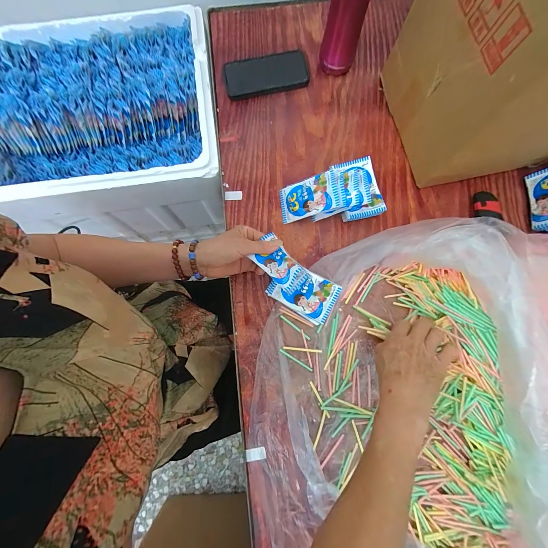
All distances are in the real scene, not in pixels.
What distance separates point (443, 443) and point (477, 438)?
0.049 meters

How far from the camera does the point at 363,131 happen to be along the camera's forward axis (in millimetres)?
482

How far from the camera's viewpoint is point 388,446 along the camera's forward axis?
0.260 meters

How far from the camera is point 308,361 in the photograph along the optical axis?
1.334 ft

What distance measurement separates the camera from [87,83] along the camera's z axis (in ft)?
1.726

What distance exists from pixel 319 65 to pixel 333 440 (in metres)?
0.701

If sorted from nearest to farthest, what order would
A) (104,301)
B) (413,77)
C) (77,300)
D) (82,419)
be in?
(82,419) < (77,300) < (104,301) < (413,77)

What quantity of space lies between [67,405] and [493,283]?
1.494 feet

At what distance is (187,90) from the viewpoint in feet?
1.644

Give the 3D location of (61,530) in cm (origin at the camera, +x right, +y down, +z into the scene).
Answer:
(-13.9, 16.8, 16.0)

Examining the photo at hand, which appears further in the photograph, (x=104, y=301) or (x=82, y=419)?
(x=104, y=301)

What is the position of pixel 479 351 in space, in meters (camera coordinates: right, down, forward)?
(0.319, 0.120, 0.379)

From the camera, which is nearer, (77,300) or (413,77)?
(77,300)

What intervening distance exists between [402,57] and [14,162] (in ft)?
2.839

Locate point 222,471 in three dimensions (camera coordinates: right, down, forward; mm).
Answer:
(-196, 754, 934)

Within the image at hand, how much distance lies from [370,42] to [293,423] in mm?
752

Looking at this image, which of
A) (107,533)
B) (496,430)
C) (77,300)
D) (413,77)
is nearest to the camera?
(107,533)

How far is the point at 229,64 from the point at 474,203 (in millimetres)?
546

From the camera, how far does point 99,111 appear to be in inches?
20.95

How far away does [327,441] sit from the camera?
0.382 m

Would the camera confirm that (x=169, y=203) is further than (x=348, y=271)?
Yes

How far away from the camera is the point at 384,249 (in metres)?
0.385

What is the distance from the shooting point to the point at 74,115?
52.9 cm
